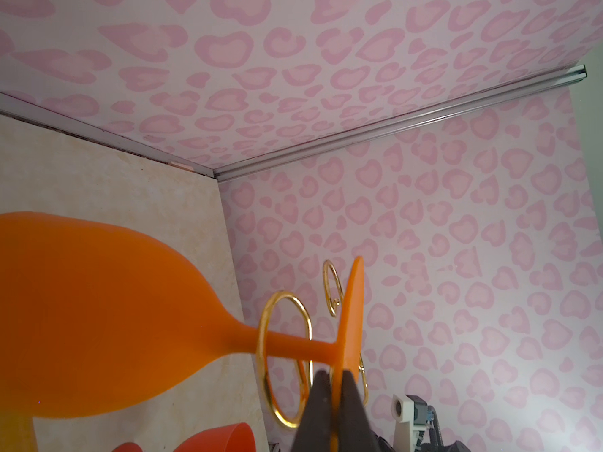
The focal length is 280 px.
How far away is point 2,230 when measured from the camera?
0.421 feet

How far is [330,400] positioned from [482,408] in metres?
0.870

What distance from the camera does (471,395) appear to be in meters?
0.701

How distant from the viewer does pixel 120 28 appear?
0.321m

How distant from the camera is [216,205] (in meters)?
0.757

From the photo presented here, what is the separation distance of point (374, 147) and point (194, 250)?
504 millimetres

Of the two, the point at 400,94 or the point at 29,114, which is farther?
the point at 400,94

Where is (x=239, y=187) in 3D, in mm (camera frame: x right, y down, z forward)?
(-175, -105, 844)

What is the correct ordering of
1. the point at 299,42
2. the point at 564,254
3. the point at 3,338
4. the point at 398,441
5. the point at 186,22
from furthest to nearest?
the point at 564,254
the point at 398,441
the point at 299,42
the point at 186,22
the point at 3,338

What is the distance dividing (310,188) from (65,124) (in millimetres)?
506

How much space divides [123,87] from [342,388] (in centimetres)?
46.8

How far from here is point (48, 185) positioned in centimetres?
38.6

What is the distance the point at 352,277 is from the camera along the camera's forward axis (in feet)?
0.410

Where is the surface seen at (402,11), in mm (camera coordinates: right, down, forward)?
(139, -275, 373)

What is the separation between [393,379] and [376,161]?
555 mm

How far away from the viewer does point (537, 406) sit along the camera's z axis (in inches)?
26.12

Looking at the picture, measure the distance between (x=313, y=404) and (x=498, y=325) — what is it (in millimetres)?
821

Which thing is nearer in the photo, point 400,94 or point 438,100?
point 400,94

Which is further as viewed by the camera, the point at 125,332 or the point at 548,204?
the point at 548,204

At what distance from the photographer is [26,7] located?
28.2 centimetres

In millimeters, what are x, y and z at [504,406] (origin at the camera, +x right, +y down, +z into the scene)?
(528, 438, 681)

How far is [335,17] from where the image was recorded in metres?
0.363

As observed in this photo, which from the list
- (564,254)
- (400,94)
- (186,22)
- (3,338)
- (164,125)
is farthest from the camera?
(564,254)
